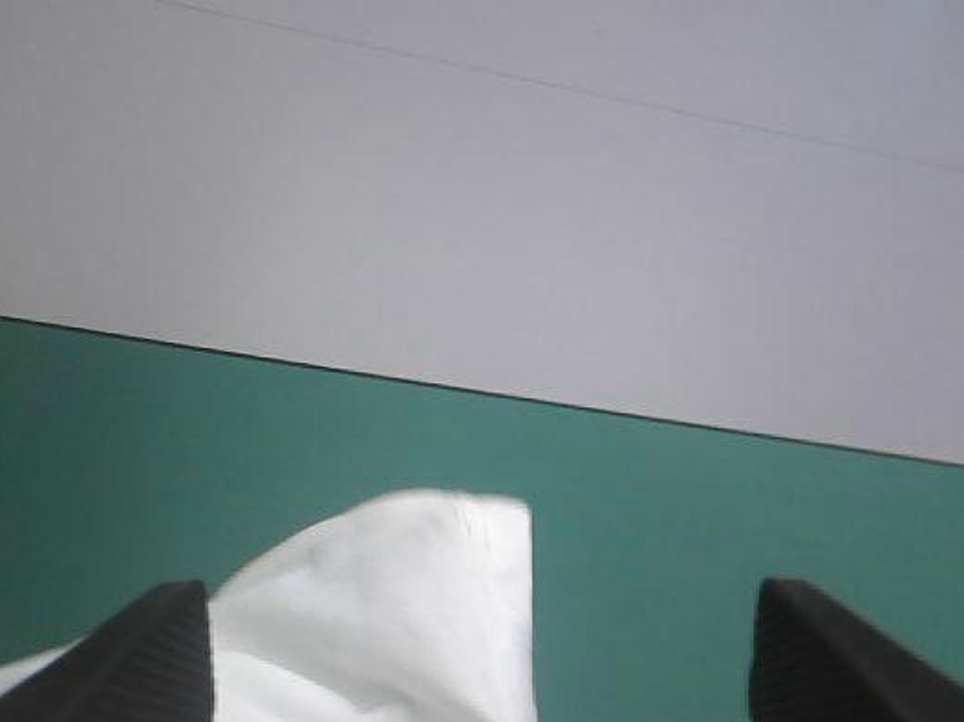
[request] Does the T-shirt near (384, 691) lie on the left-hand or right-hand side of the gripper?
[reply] left
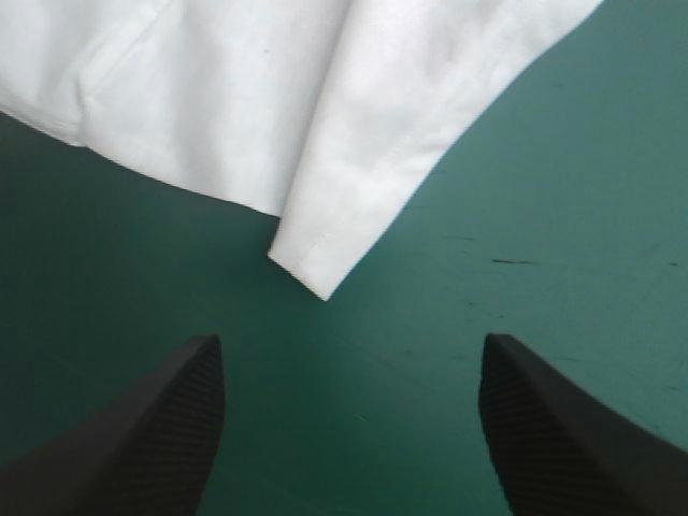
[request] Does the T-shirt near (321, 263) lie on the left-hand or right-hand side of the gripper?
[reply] left
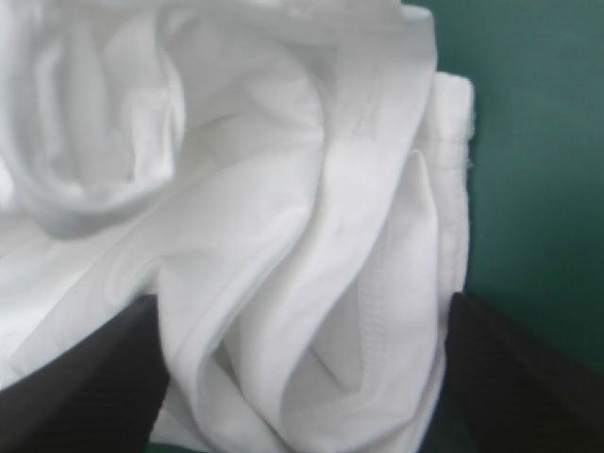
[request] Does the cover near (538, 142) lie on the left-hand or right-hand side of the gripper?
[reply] right
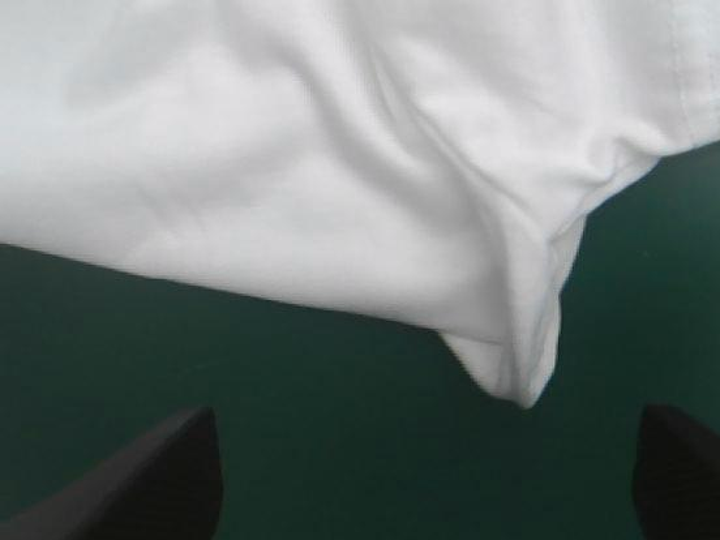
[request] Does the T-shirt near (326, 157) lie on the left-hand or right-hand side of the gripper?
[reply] left
